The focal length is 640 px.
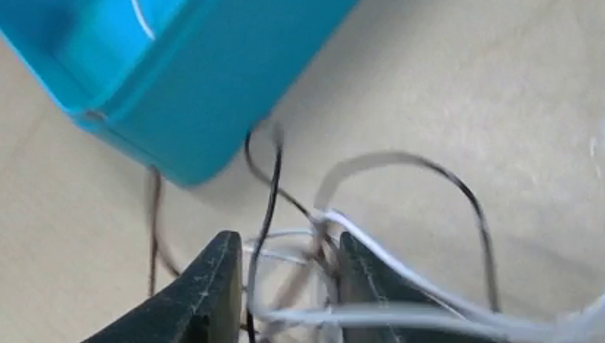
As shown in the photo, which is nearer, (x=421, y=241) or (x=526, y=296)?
(x=526, y=296)

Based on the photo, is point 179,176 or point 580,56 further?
point 179,176

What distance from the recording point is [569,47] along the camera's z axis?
0.194 meters

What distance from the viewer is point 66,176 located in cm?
30.4

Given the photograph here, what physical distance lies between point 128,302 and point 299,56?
0.382 feet

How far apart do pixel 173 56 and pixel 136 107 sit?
2.1 cm

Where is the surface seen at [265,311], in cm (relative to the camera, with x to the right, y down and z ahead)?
(-1.2, 4.6, 21.1)

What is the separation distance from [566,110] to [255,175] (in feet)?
0.363

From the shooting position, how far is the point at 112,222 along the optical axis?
272 millimetres

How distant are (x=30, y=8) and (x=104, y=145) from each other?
0.111 meters

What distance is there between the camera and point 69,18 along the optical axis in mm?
361

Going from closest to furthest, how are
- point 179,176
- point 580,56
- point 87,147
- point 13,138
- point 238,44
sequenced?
point 580,56, point 238,44, point 179,176, point 87,147, point 13,138

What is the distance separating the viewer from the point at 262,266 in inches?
8.65

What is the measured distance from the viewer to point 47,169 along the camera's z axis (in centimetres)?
31.6

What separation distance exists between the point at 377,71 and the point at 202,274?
0.138 meters

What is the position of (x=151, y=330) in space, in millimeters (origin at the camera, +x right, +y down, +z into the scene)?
(-21, 22, 87)

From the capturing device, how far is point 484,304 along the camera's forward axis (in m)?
0.175

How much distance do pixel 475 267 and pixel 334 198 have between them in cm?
5.5

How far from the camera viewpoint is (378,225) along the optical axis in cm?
20.3

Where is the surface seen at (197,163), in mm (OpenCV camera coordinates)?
(-40, -3, 241)

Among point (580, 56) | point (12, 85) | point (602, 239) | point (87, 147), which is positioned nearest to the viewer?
point (602, 239)

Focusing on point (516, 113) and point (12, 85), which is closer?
point (516, 113)

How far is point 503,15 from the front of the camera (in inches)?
8.35
